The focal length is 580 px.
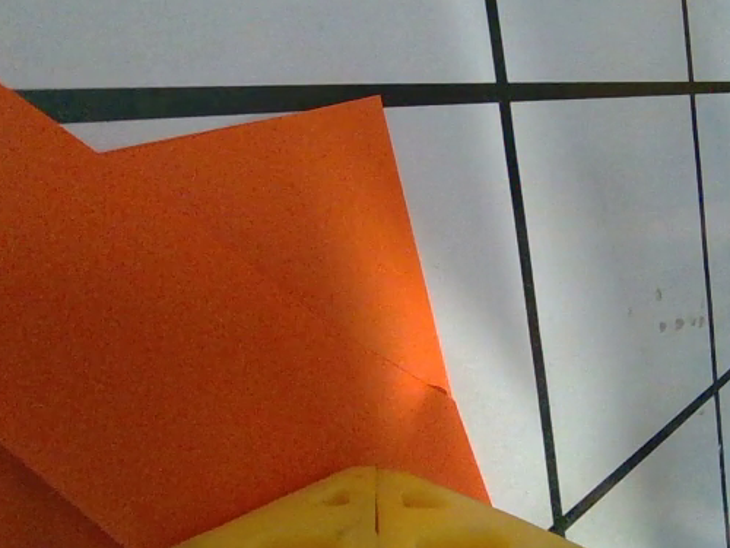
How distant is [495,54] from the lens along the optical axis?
120 mm

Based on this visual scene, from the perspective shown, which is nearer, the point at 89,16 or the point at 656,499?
the point at 89,16

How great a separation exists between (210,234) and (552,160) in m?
0.087

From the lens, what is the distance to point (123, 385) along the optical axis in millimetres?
66

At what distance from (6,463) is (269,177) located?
4.9cm

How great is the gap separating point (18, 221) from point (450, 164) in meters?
0.075

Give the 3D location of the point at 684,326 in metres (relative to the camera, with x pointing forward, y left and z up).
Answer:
(0.180, -0.100, -0.017)

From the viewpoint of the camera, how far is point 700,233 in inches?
7.41

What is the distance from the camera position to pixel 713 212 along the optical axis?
195mm

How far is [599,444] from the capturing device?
147mm

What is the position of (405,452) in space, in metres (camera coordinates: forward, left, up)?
(0.095, -0.007, -0.029)

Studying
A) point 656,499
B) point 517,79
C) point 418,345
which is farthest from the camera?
point 656,499

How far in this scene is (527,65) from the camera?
12.8 cm

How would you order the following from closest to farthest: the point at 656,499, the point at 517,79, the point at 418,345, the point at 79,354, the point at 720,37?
the point at 79,354
the point at 418,345
the point at 517,79
the point at 656,499
the point at 720,37

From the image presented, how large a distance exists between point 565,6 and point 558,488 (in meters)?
0.114

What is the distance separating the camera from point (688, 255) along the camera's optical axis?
18.2cm

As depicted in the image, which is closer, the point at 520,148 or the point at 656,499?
the point at 520,148

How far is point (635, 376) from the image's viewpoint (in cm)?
16.0

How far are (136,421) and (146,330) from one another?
11 millimetres

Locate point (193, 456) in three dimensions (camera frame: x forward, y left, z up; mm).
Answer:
(71, 21, -23)

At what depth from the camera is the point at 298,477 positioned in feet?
0.264

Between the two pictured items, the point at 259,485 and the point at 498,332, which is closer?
the point at 259,485
